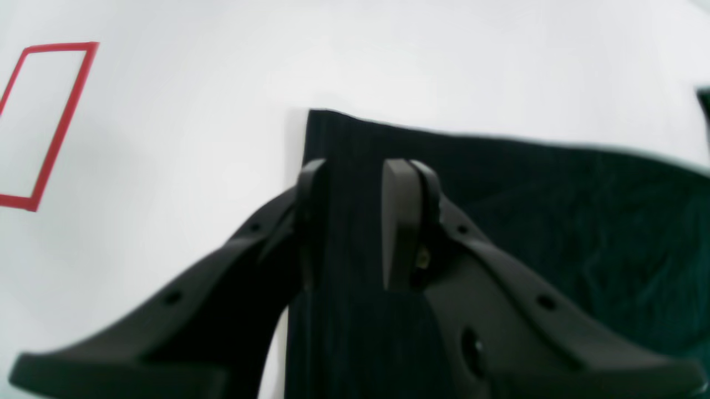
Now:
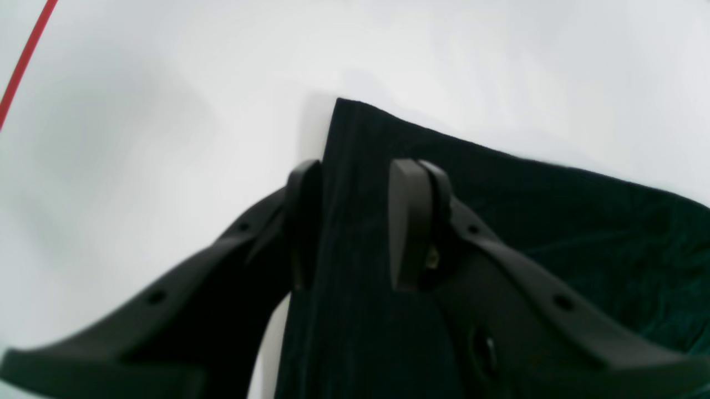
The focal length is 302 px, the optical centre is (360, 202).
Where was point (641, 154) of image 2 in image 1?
[559, 117]
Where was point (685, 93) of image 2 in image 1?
[588, 68]
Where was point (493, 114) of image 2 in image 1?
[434, 103]
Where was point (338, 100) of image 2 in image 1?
[310, 111]
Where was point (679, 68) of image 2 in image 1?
[579, 51]
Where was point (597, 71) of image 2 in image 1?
[511, 61]
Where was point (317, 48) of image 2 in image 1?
[292, 74]
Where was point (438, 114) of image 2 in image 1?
[391, 109]
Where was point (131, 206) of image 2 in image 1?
[163, 202]
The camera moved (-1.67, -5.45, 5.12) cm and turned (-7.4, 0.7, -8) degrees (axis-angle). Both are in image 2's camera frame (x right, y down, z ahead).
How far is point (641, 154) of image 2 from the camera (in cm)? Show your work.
Same point in image 1: (559, 117)
Lens distortion: small
With the camera's turn undone = (559, 117) rotated by (7.4, -0.7, 8) degrees = (574, 104)
Disparity in x = 574 − 641 = -67 px
Pixels from centre = 574 − 360 = 214 px
Depth = (focal length × move right − pixels from centre × move ahead) ÷ disparity = (302 × (-1.67) − 214 × 5.12) ÷ (-67) = (-504.34 − 1095.68) ÷ (-67) = -1600.02 ÷ (-67) = 23.9 cm
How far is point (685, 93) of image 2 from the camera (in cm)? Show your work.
Same point in image 1: (588, 68)
Lens distortion: too large to triangulate
Estimated depth ≈ 24.5 cm
